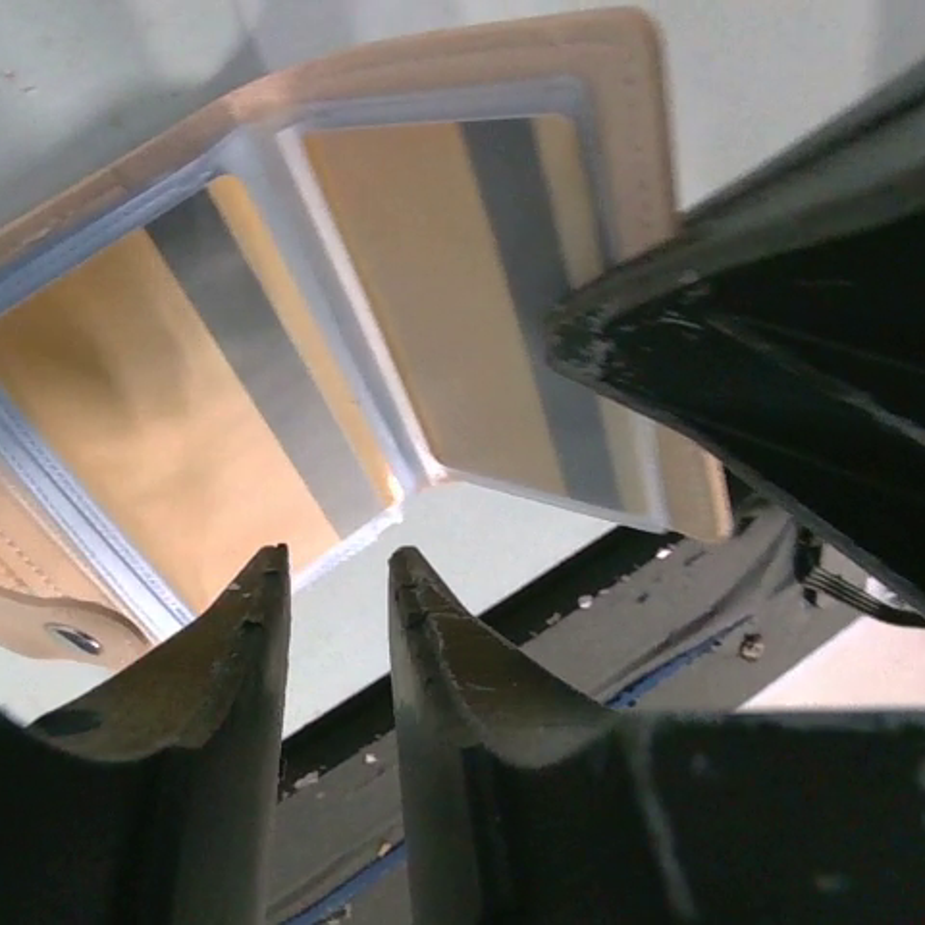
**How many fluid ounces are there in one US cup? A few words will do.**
Eight fluid ounces

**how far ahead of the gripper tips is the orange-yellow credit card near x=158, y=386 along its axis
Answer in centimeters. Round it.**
3

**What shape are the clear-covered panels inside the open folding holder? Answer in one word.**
Rectangular

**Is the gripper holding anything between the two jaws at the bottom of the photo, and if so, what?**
Nothing, the jaws are open

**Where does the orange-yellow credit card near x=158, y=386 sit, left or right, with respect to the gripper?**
left

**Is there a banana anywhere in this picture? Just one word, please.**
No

